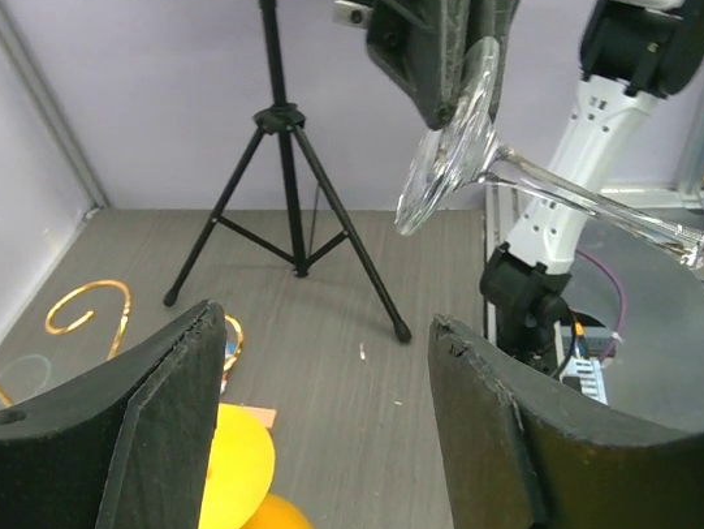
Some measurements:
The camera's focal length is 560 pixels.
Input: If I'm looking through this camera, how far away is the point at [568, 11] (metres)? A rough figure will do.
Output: 0.72m
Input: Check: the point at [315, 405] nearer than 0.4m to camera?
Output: no
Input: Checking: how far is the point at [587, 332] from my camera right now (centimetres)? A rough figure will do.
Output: 71cm
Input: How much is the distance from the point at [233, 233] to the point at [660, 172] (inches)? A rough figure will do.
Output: 27in
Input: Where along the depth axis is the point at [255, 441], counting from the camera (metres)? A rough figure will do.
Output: 0.28m
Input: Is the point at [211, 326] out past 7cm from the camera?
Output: yes
